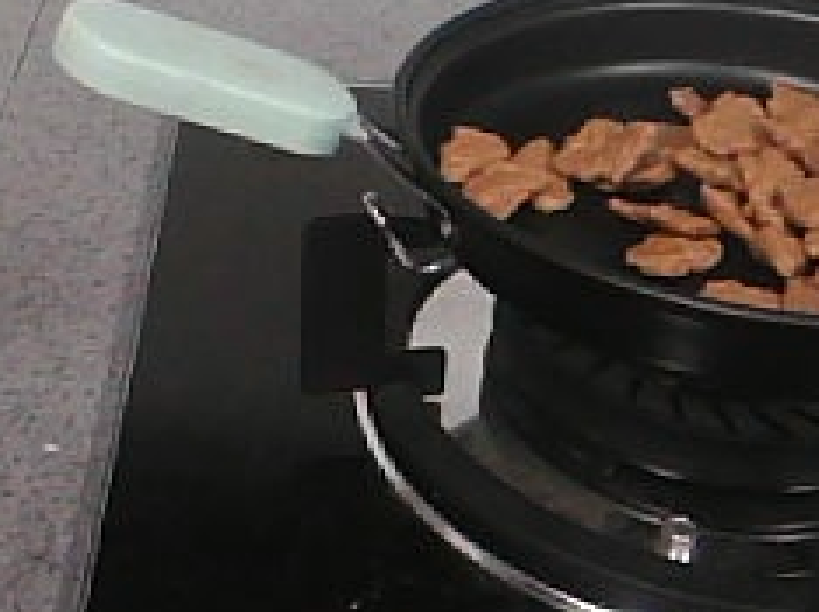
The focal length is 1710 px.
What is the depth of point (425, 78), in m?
0.418
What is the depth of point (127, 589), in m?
0.383
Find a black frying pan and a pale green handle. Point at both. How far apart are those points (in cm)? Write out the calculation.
Black frying pan: at (530, 64), depth ≈ 44.9 cm
Pale green handle: at (162, 64), depth ≈ 34.6 cm
Difference in the image plane ≈ 9.2 cm
Depth difference = 44.9 − 34.6 = 10.3 cm
Straight-line distance = √(difference in the image plane² + depth difference²) = √(9.2² + 10.3²) = 13.8 cm
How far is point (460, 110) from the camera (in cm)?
43.0
